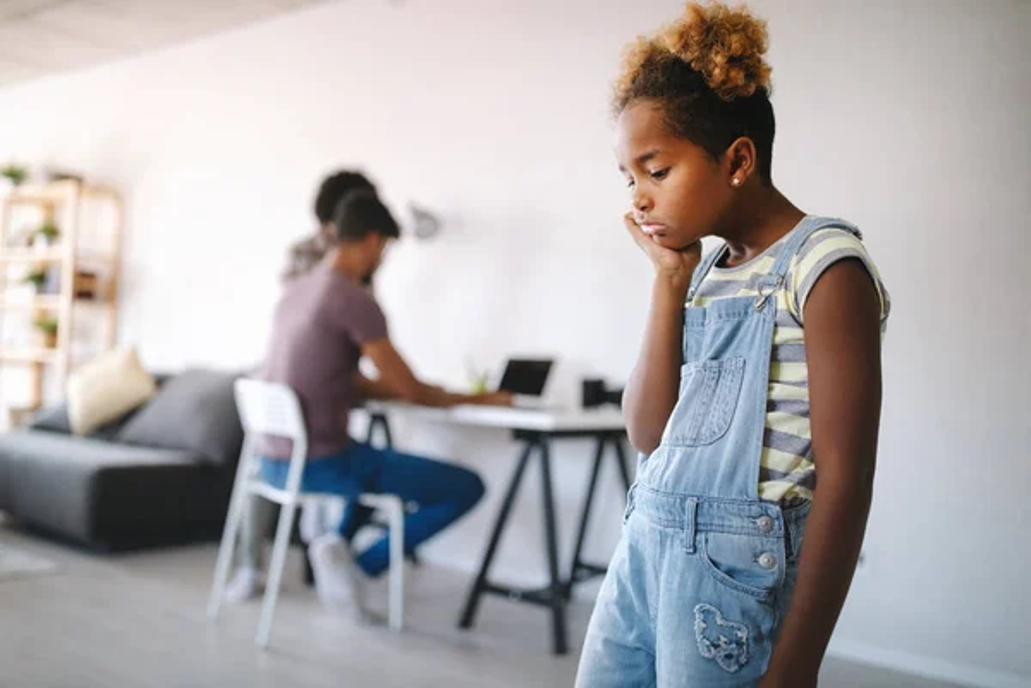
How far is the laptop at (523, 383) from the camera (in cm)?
336.9
